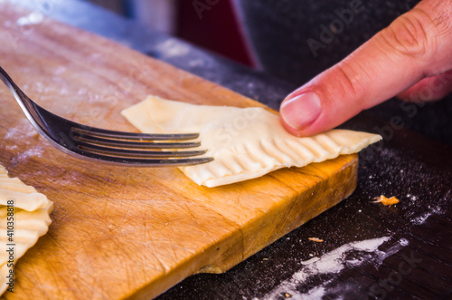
Query: Distance of the fork tine at 145,160 from camera < 20 centimetres?
Result: no
Query: Distance of the pasta dough at 241,140 from the lens (centimetres)?
Result: Maybe 26.1 centimetres.
Query: which of the point at 388,180 and the point at 44,247 does the camera see from farther away
Result: the point at 388,180
